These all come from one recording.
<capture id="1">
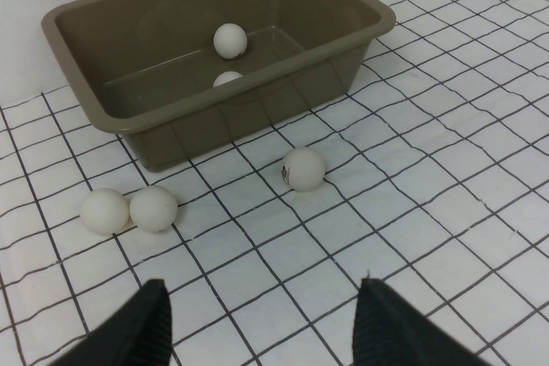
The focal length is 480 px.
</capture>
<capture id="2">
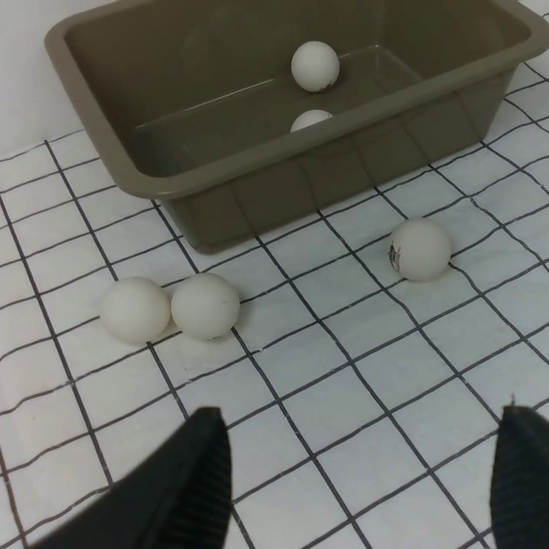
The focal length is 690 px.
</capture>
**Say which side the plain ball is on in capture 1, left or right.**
left

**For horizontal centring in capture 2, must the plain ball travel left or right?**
right

